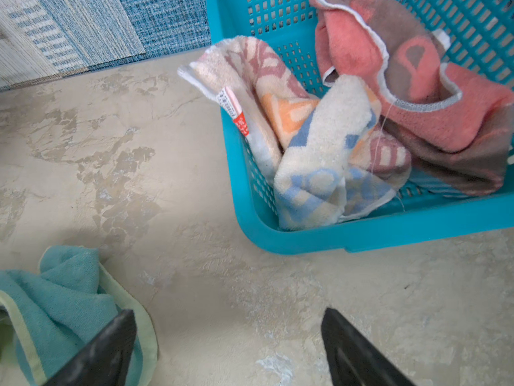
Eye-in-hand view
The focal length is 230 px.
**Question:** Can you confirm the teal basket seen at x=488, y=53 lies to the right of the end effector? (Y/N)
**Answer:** Y.

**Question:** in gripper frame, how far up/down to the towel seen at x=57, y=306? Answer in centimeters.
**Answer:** The gripper's vertical error to the towel seen at x=57, y=306, expressed in its own frame, is 9.6 centimeters down.

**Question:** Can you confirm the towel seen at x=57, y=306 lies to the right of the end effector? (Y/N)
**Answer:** N.

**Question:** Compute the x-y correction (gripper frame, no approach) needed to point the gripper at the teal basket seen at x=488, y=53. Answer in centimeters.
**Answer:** Move 23.7 centimeters to the right and 10.4 centimeters up.

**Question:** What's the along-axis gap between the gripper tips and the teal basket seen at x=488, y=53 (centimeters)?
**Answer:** About 17.1 centimeters.

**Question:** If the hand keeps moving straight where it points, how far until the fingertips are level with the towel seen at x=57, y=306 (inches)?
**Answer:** 3.5 inches along the approach axis.

